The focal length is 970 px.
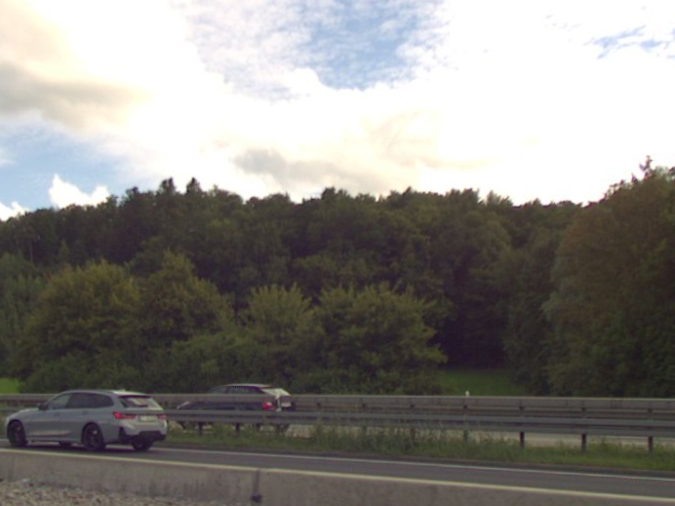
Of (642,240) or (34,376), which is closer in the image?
(642,240)

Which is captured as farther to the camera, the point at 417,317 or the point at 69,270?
the point at 69,270

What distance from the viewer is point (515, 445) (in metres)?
20.7

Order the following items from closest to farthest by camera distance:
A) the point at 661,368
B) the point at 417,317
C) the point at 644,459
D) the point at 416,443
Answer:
the point at 644,459 < the point at 416,443 < the point at 661,368 < the point at 417,317

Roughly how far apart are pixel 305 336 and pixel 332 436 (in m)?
23.7

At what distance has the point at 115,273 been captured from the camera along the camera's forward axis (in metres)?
59.5

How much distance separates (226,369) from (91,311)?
1379 cm

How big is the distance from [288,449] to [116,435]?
431cm

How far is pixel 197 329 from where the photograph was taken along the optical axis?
2109 inches

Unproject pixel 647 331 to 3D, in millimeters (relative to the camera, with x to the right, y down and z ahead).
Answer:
(11038, 2913, 36826)

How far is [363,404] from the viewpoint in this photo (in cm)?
2341

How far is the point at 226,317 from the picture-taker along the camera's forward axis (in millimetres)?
54261

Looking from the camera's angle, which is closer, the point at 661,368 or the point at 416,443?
the point at 416,443

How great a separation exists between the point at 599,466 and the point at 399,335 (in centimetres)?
2668

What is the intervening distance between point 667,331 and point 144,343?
27388 mm

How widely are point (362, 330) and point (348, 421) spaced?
2601cm

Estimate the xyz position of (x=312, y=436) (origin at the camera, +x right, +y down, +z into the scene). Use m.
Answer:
(-0.67, 4.66, 25.08)

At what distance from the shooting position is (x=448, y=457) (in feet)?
69.0

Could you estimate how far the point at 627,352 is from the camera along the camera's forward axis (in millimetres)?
37258

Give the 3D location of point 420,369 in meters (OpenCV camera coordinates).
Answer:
(3.79, 5.42, 46.46)

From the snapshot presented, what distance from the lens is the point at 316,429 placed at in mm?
23255

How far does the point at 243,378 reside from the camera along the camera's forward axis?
47.4 meters

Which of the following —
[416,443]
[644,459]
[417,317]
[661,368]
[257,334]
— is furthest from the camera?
[257,334]
